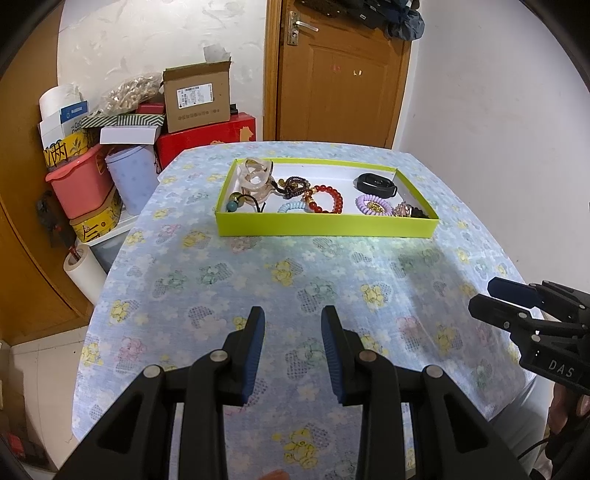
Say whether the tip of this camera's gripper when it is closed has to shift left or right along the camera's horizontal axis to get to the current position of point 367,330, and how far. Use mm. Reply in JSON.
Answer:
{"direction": "right", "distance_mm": 65}

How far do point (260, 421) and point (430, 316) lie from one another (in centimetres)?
17.8

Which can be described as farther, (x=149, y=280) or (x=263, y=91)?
(x=263, y=91)

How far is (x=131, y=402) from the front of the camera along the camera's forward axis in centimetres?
4.8

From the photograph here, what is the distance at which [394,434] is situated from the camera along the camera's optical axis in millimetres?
41

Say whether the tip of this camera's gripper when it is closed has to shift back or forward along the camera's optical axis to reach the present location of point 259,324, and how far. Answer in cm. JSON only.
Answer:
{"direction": "back", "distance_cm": 2.7}

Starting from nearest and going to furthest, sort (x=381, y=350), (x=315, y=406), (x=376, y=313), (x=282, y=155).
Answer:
1. (x=315, y=406)
2. (x=381, y=350)
3. (x=376, y=313)
4. (x=282, y=155)

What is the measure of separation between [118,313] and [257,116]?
1018 millimetres

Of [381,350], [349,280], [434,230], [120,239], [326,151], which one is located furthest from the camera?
[120,239]

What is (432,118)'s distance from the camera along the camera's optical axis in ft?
3.336

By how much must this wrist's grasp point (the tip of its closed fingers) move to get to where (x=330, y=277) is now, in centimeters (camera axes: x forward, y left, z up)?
(8.8, -3.8, 1.2)

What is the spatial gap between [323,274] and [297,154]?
0.310 m

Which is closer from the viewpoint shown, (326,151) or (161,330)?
(161,330)

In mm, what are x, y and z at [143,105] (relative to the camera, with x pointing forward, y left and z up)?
(511, 490, 491)

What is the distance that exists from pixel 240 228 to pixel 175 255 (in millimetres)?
79

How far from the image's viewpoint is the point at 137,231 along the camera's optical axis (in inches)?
9.80

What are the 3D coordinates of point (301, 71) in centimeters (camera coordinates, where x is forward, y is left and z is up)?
(78.8, -4.4, 82.6)

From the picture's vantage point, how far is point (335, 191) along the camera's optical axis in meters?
0.314

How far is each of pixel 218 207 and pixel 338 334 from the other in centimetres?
20.3

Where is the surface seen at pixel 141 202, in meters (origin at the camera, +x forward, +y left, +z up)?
(0.681, 0.547, 0.183)

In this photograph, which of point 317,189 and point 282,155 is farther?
point 282,155

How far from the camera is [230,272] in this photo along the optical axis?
0.705ft

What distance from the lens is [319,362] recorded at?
158 millimetres

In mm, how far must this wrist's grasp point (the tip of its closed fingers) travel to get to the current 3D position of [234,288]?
89

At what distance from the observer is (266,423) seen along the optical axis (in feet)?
0.403

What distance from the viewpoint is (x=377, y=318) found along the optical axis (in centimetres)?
18.7

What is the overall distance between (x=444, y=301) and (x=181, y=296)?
0.268 m
